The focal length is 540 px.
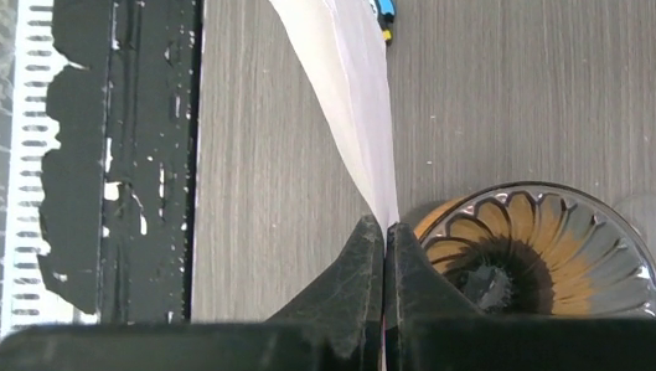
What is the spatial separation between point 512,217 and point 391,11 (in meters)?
0.221

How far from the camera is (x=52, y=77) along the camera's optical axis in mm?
416

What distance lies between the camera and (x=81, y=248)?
412 mm

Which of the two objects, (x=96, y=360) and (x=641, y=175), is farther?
(x=641, y=175)

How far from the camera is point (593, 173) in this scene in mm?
393

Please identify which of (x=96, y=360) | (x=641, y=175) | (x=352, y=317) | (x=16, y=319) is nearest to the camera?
(x=96, y=360)

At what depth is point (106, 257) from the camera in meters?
0.413

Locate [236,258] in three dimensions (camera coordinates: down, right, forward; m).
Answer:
(0.054, -0.066, 0.410)

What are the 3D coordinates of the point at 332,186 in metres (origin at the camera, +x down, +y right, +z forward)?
(0.001, 0.005, 0.406)

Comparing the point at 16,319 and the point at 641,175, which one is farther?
the point at 16,319

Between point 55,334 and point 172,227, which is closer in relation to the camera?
point 55,334

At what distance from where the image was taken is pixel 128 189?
0.413 m

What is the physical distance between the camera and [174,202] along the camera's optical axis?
0.412m

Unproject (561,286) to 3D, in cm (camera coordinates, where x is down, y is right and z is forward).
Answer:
(4.8, 11.1, 24.4)

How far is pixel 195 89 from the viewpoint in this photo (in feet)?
1.362

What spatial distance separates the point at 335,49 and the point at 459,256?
153 mm

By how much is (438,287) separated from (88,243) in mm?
371

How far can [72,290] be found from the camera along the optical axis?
412mm

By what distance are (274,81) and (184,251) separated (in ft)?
0.466

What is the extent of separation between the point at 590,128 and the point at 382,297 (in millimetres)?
361

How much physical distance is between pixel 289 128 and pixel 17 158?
19.6 centimetres

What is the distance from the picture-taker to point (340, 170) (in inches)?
15.96

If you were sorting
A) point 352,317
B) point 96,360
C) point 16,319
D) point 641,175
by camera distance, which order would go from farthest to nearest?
point 16,319, point 641,175, point 352,317, point 96,360
